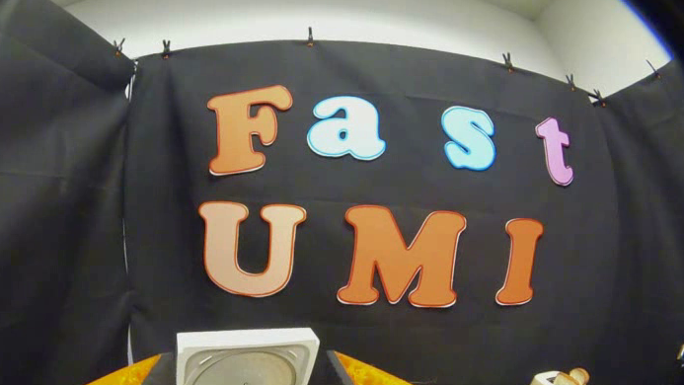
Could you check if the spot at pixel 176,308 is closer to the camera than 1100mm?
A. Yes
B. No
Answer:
A
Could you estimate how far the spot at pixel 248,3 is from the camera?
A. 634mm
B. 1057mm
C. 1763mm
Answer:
B
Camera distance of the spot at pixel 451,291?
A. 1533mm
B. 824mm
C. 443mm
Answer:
B
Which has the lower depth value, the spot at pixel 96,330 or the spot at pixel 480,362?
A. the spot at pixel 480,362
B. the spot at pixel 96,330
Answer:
B
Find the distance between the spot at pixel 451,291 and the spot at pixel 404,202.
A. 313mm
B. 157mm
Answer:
A
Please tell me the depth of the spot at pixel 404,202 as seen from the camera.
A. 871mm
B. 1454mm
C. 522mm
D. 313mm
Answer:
A
